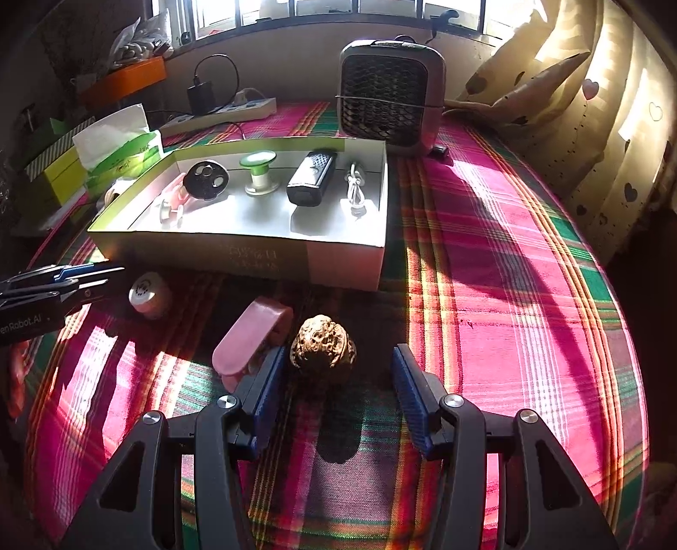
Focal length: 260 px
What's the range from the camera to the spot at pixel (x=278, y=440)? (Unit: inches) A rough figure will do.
Around 4 inches.
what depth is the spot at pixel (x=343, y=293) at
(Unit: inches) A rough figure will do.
Roughly 6 inches.
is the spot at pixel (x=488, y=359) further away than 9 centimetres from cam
Yes.
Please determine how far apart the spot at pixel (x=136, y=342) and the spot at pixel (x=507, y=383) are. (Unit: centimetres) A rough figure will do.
approx 22 centimetres
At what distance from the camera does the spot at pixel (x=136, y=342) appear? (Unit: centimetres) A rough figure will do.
Roughly 13 centimetres.
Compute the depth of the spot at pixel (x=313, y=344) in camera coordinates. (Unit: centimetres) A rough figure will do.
The depth is 10 centimetres.
